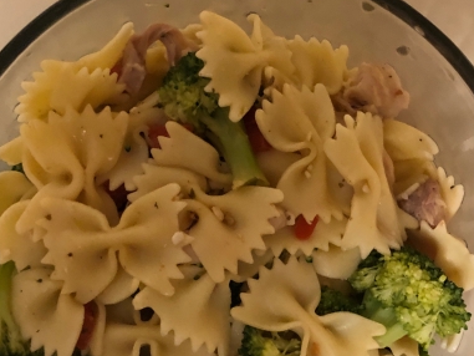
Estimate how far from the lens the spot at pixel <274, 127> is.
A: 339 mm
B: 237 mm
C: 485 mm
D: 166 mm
A
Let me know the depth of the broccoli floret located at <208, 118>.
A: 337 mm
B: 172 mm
A
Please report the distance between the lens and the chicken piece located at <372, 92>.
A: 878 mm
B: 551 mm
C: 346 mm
C
